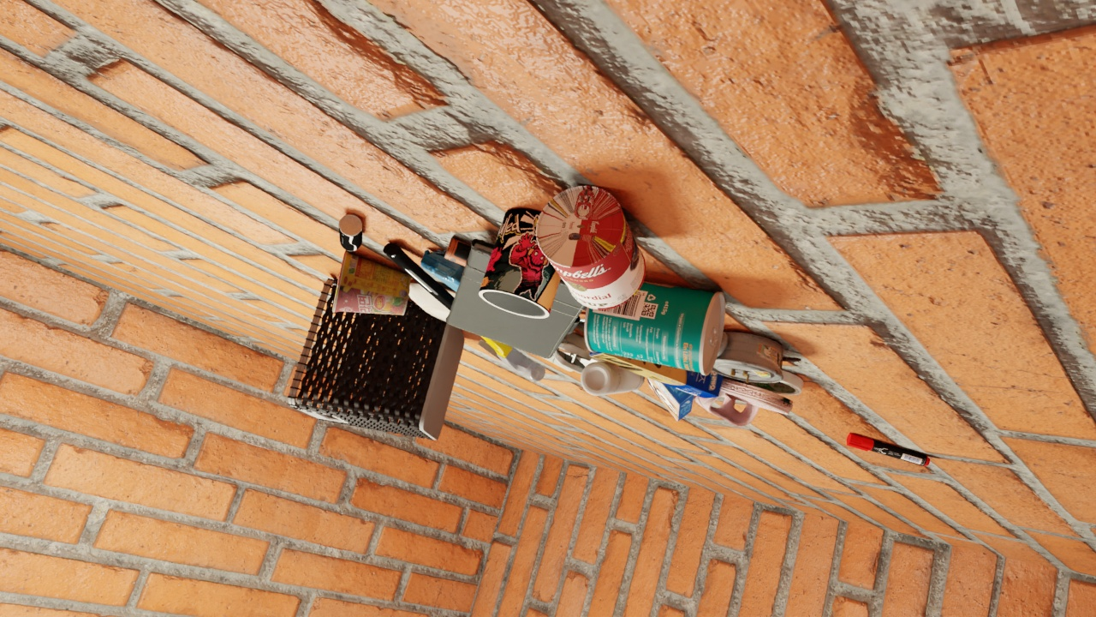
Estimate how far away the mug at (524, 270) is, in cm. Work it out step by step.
Opposite edges: (539, 210), (507, 312)
Actual size across the view ~ 12.1 cm
Size in the image = sqrt((539 - 507)**2 + (312 - 210)**2) = 107 px
Focal length ~ 790 px
Distance = focal length * actual size / size in the image = 790 * 12.1 / 107 = 89.3 cm
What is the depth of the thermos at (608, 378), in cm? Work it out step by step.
Opposite edges: (580, 379), (644, 379)
Actual size across the view ~ 10.7 cm
Size in the image = 644 - 580 = 64 px
Distance = focal length * actual size / size in the image = 790 * 10.7 / 64 = 132.1 cm
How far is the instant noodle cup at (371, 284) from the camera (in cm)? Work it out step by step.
Opposite edges: (337, 283), (409, 282)
Actual size across the view ~ 11.6 cm
Size in the image = sqrt((409 - 337)**2 + (283 - 282)**2) = 72 px
Distance = focal length * actual size / size in the image = 790 * 11.6 / 72 = 127.3 cm
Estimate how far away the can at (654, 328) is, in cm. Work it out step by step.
Opposite edges: (588, 310), (722, 337)
Actual size across the view ~ 16.5 cm
Size in the image = sqrt((722 - 588)**2 + (337 - 310)**2) = 137 px
Distance = focal length * actual size / size in the image = 790 * 16.5 / 137 = 95.1 cm
